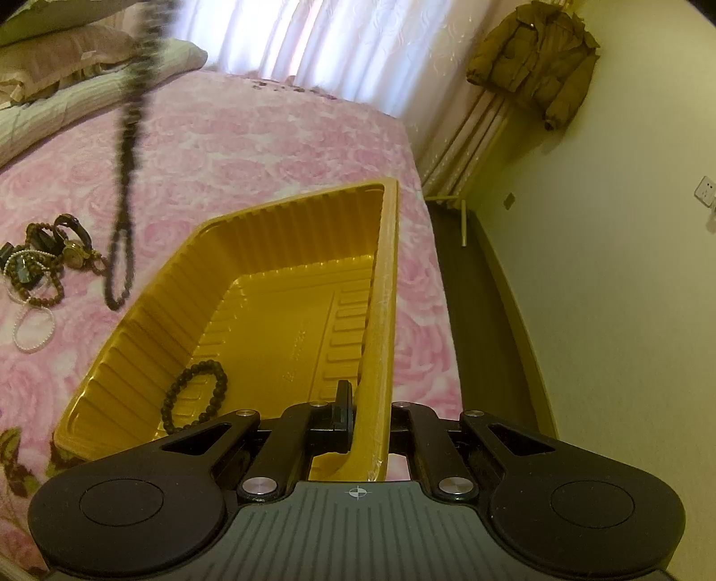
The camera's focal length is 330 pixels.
Answer this for the image: the point at 275,316 closer to the camera than the yellow plastic tray at 251,250? Return a boolean. true
Answer this for the image: the point at 511,252 closer to the camera than the pink rose-patterned bedspread at 269,130? Return a boolean. false
Answer this for the image: the point at 507,243 closer to the camera than the point at 544,221? Return a boolean. false
Answer this for the image: the point at 602,219 closer to the camera than the point at 184,479? Return a boolean. false
